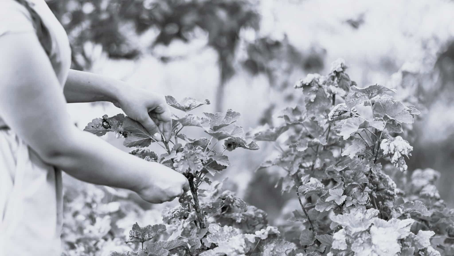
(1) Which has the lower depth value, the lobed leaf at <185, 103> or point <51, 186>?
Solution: Point <51, 186>, I think.
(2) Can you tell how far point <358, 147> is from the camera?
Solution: 1.38 m, roughly.
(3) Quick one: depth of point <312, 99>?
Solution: It's roughly 1.57 m from the lens.
